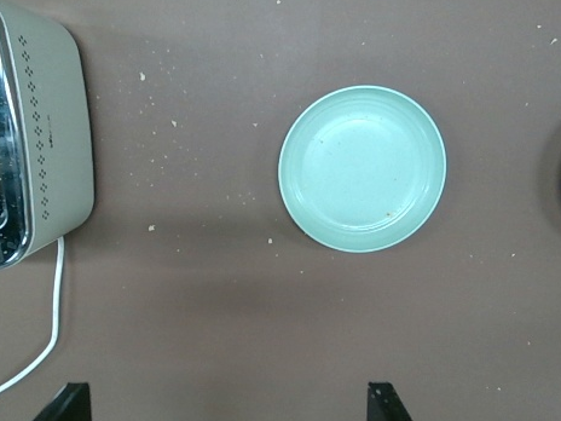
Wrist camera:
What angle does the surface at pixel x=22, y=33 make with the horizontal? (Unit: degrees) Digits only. 89
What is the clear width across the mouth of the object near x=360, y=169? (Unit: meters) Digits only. 0.19
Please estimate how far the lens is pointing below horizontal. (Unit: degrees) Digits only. 78
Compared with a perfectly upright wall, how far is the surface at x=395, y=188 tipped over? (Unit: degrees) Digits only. 88
